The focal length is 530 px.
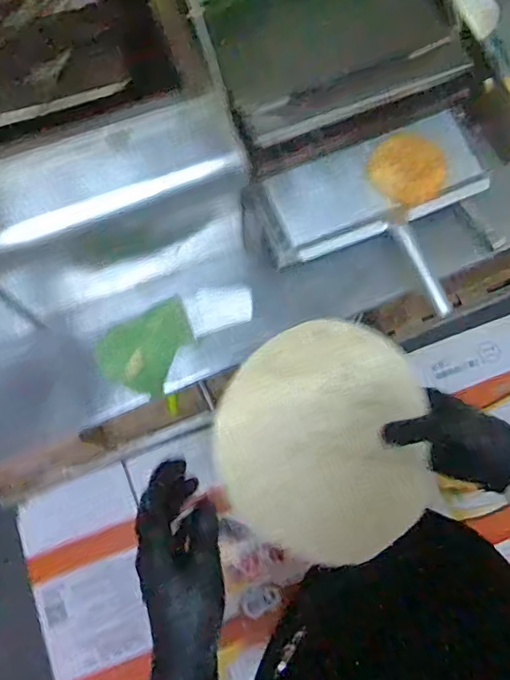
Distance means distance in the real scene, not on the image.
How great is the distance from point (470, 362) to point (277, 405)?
50.15 inches

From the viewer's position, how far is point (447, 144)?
2.653ft

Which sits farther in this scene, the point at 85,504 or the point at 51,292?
the point at 85,504

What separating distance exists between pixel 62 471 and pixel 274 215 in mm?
973

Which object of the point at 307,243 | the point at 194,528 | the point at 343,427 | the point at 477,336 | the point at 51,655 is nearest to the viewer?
the point at 194,528

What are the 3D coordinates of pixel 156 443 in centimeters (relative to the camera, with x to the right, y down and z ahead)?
(-26.5, 27.8, 143.3)

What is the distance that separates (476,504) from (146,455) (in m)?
1.169

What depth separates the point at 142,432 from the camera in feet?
4.599

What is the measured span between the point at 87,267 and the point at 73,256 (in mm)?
25

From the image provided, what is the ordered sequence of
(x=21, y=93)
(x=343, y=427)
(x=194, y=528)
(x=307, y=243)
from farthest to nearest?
1. (x=307, y=243)
2. (x=21, y=93)
3. (x=343, y=427)
4. (x=194, y=528)

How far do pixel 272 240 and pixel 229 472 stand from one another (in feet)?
1.253

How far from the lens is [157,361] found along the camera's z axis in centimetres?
79.2

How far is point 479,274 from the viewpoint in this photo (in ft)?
4.788

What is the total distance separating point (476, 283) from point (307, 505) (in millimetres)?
1171

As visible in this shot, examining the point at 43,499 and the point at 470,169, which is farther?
the point at 43,499

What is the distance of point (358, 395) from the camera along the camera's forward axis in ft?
1.654

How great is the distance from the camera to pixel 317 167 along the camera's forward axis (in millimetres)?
771

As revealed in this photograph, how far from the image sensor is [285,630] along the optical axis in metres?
0.464

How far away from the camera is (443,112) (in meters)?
0.796

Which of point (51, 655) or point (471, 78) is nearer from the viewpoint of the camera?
point (471, 78)

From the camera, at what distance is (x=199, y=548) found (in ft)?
1.387

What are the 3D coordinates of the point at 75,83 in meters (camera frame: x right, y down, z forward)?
(-0.213, -0.304, 0.630)

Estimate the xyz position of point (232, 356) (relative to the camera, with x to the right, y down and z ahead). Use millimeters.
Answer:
(-35, 25, 820)
